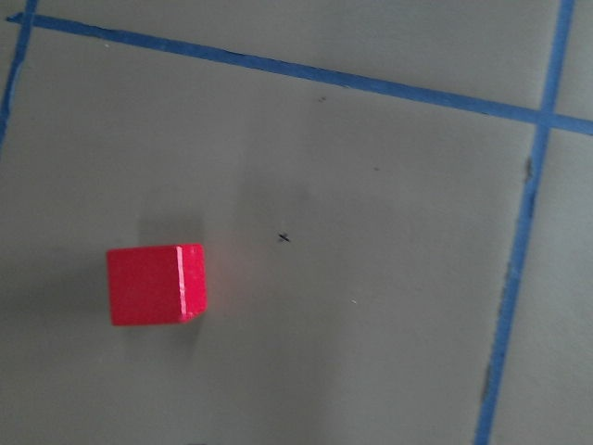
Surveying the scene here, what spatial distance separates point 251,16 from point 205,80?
2.35 inches

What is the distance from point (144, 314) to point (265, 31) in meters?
0.221

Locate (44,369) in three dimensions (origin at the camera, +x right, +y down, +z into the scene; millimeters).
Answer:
(-194, 113, 326)

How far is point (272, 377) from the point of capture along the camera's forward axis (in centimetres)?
31.4

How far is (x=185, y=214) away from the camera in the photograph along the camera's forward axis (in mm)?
324

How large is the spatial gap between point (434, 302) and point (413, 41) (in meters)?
0.191

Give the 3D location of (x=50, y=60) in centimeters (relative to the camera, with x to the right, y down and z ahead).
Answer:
(-19.3, -12.5, 33.4)

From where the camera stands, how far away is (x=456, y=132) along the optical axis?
31.1 centimetres

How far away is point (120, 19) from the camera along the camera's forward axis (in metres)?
0.332

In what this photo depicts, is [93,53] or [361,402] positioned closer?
[361,402]

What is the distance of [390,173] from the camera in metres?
0.313

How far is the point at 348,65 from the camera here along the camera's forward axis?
1.042ft

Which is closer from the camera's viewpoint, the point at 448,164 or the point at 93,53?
the point at 448,164

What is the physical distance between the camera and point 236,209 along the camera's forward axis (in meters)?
0.321

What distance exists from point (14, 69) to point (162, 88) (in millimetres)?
121

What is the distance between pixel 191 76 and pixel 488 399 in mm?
321

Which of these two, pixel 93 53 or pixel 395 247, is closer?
pixel 395 247

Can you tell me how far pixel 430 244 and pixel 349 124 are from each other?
0.105m

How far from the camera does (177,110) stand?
326mm

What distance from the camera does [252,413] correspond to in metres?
0.314

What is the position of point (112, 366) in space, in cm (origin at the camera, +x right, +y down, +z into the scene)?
(-14.0, 11.0, 32.3)
